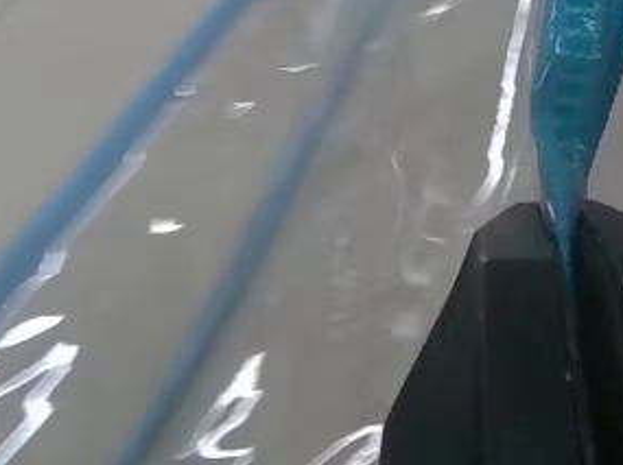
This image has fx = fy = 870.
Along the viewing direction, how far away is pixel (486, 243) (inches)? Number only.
3.1

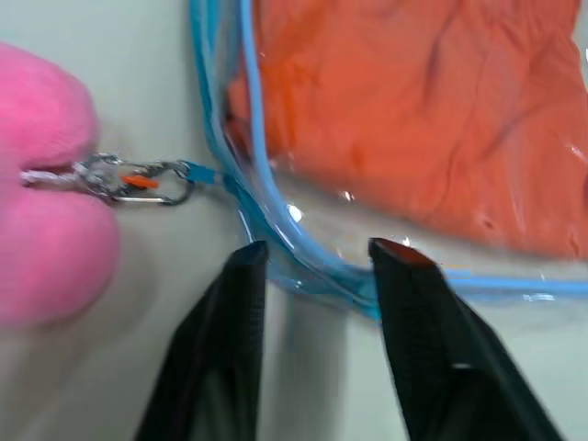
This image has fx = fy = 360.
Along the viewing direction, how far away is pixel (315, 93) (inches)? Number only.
4.2

